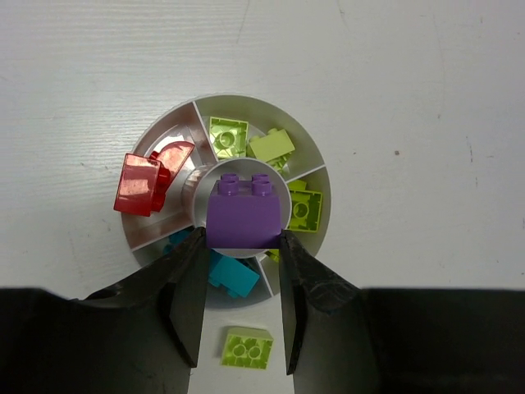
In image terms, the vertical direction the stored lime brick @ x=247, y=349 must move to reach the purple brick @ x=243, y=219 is up.
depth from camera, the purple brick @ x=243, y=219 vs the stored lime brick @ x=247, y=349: closer
